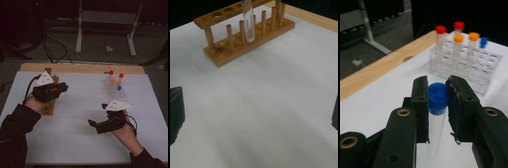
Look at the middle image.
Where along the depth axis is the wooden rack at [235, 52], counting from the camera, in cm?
33.1 cm
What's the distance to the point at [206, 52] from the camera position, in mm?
337 mm
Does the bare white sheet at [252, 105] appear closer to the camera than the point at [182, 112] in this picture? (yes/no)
no
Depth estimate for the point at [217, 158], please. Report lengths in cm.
20.0 cm
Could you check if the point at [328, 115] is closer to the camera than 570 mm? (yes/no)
yes
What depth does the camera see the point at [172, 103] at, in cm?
7.3 cm
